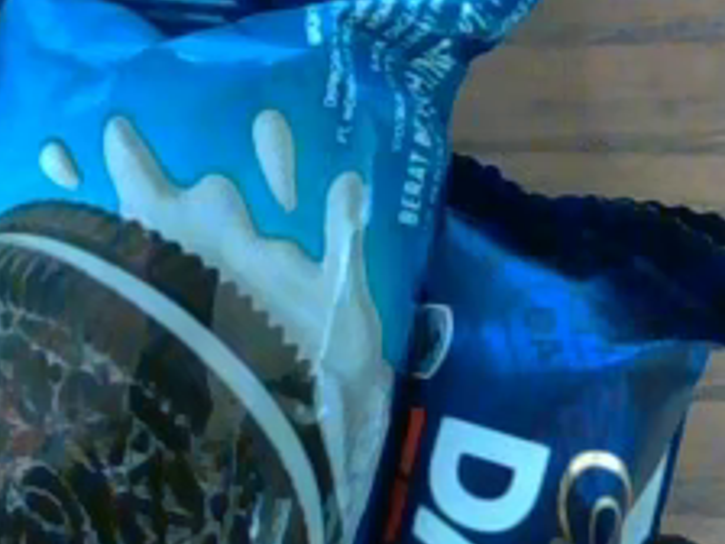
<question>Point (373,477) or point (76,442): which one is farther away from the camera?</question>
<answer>Point (373,477), it's more distant.</answer>
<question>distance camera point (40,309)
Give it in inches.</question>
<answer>About 3.0 inches.</answer>
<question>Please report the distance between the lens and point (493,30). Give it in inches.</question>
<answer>That's 3.5 inches.</answer>
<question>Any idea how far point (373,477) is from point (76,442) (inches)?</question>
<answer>I'd say 1.2 inches.</answer>
